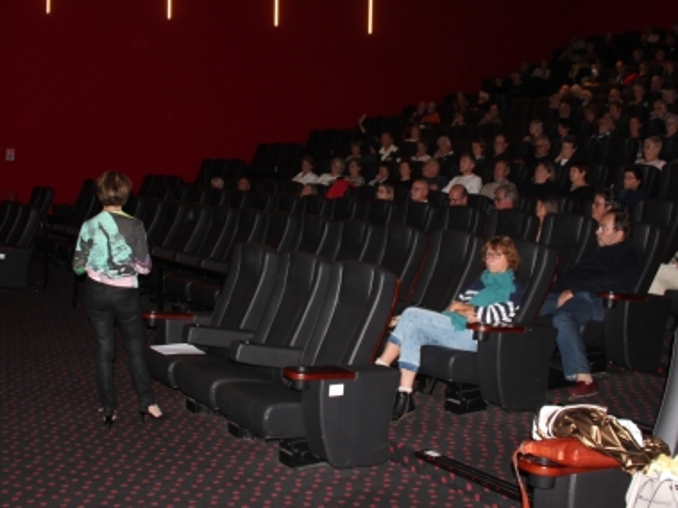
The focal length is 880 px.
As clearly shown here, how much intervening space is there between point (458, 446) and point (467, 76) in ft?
37.3

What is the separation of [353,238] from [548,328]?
173 cm

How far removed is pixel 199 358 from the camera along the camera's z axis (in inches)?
161

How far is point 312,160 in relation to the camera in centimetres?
1018

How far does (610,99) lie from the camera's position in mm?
9990

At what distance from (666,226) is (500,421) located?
2189 mm

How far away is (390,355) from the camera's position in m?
4.39

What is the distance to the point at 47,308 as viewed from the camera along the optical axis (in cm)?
684

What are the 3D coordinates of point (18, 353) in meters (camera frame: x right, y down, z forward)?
(-1.97, 0.61, 5.31)

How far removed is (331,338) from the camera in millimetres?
3774

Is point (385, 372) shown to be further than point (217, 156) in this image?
No

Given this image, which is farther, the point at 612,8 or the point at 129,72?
the point at 612,8

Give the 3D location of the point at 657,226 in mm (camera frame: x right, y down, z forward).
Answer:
(1833, -163, 5190)

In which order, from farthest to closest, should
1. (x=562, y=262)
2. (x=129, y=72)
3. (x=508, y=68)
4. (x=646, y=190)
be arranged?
(x=508, y=68), (x=129, y=72), (x=646, y=190), (x=562, y=262)

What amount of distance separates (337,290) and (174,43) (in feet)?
26.9

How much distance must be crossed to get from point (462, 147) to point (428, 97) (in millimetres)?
4522

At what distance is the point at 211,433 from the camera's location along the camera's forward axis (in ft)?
12.9

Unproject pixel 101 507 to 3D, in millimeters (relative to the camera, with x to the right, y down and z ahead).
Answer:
(-836, 889, 3068)

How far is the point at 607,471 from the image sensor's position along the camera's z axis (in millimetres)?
2481

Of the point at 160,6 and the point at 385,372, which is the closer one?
the point at 385,372

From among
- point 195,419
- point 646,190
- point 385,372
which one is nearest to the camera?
point 385,372

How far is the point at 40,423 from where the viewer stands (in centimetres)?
397

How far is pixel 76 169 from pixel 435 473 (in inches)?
328
